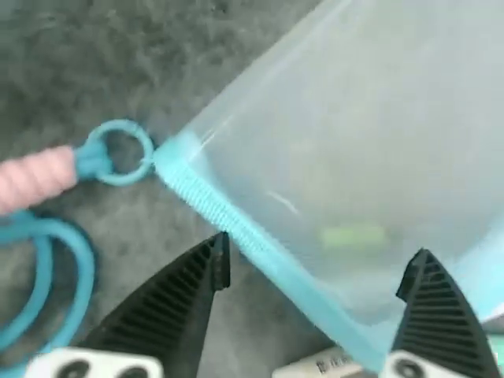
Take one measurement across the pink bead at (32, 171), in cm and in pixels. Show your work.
True size ≈ 1.6 cm
Endpoints: (28, 155), (41, 201)
Apparent size = sqrt((41 - 28)^2 + (201 - 155)^2) = 48 px
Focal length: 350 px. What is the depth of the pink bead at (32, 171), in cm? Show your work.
Distance from the camera = focal length * true size / apparent size = 350 * 1.6 / 48 = 11.7 cm
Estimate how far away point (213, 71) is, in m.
0.13
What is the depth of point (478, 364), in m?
0.08
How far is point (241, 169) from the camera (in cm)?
14.0
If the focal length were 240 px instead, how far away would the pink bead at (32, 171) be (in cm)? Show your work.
Distance from the camera = focal length * true size / apparent size = 240 * 1.6 / 48 = 8.0 cm
